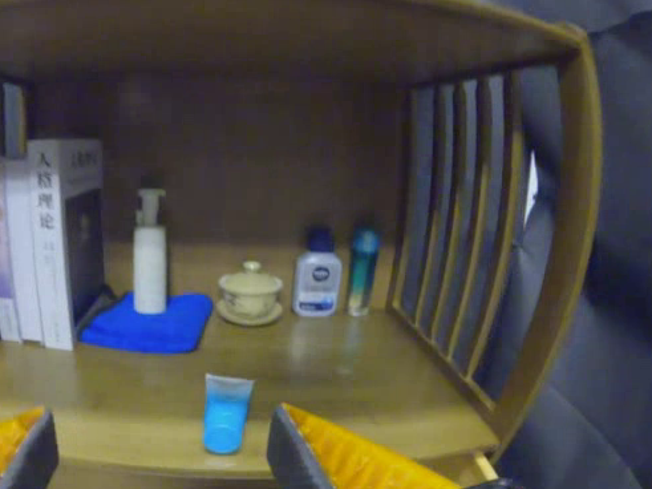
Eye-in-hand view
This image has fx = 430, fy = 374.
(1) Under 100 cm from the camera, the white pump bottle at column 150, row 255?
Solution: Yes.
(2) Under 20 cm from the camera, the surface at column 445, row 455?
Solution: No.
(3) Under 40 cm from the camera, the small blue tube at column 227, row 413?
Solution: Yes.
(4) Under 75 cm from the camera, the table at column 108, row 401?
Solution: Yes.
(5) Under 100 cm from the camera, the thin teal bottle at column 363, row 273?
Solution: Yes.
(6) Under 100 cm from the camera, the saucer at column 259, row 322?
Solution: Yes.
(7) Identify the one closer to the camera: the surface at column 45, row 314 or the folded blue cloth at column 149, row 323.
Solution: The surface at column 45, row 314 sits closer.
